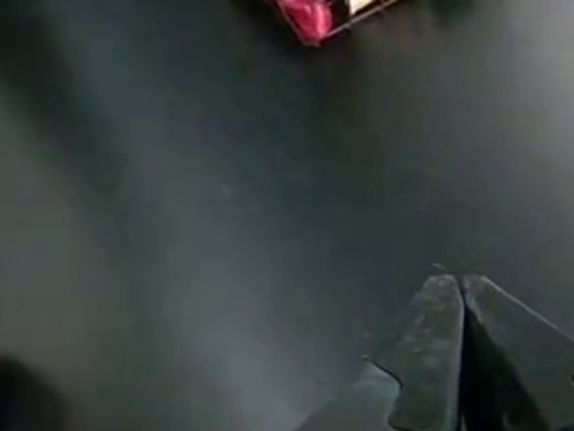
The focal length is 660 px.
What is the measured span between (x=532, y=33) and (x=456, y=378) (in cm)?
36.9

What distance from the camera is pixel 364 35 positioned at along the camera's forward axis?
42.4 centimetres

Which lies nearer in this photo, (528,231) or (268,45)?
(528,231)

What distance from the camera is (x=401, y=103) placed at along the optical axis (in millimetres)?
379

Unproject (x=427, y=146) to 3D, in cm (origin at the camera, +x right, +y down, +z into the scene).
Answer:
(7.8, -3.8, 35.4)

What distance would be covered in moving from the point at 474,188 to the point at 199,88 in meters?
0.19

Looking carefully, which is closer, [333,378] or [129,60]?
[333,378]

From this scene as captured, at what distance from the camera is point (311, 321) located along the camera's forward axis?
1.008 ft

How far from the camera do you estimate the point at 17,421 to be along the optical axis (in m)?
0.32

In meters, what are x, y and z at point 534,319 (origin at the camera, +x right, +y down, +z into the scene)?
(0.032, 0.014, 0.082)

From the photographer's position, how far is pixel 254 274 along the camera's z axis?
331 millimetres

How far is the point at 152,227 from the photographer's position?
365 mm

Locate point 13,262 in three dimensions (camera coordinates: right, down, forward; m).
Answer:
(-0.139, 0.024, 0.373)

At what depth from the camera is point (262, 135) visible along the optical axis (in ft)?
1.27

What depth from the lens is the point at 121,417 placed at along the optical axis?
11.94 inches

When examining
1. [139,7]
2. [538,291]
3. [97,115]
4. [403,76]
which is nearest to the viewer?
[538,291]

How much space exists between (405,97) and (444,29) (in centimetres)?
6.5

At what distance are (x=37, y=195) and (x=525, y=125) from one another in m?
0.28

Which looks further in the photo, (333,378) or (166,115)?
(166,115)

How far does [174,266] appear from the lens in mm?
346

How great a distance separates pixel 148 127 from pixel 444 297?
1.132 feet

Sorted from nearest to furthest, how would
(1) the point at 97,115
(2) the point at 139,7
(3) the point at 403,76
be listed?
(3) the point at 403,76 → (1) the point at 97,115 → (2) the point at 139,7

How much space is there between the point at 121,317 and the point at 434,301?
0.870 ft
